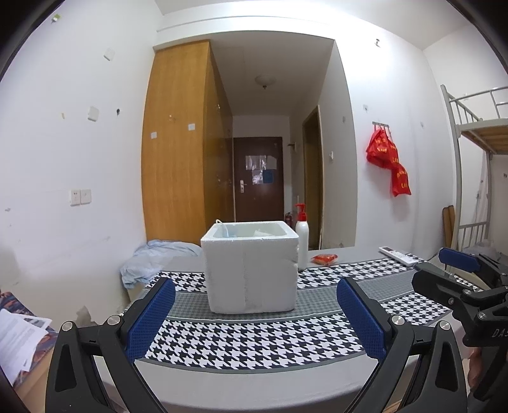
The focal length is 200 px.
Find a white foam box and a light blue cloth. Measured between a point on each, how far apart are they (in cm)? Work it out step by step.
White foam box: at (250, 268), depth: about 34.8 cm
Light blue cloth: at (152, 259), depth: about 127.7 cm
Gap in the image plane: about 77.3 cm
Depth gap = 127.7 - 34.8 = 92.9 cm
Total distance = sqrt(gap in the image plane^2 + depth gap^2) = sqrt(77.3^2 + 92.9^2) = 120.9 cm
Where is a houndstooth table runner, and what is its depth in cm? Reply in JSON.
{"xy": [254, 336], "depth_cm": 30.0}
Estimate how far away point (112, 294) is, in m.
1.000
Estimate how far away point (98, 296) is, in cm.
85.7
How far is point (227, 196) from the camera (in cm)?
302.8
